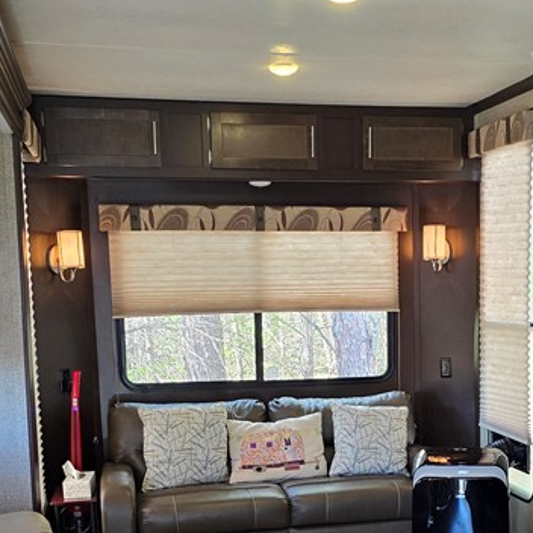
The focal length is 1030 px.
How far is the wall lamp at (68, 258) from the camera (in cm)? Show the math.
Opposite edges: (66, 229), (66, 282)
Actual size ≈ 27.3 cm
Size in the image = 282 - 229 = 53 px
Distance from the camera = focal length * actual size / size in the image = 1030 * 27.3 / 53 = 530.5 cm
